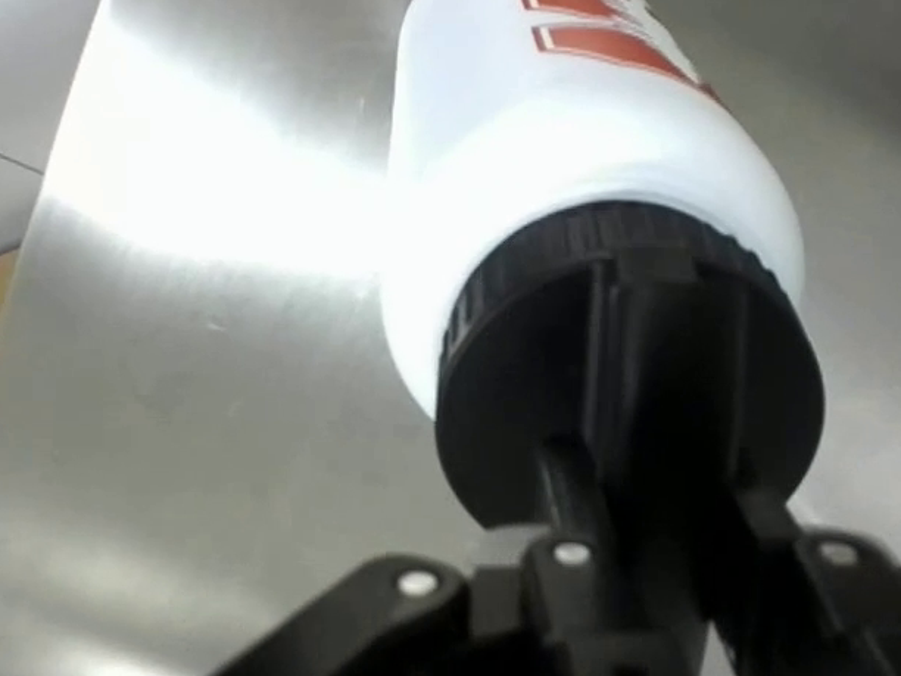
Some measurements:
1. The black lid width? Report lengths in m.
0.059
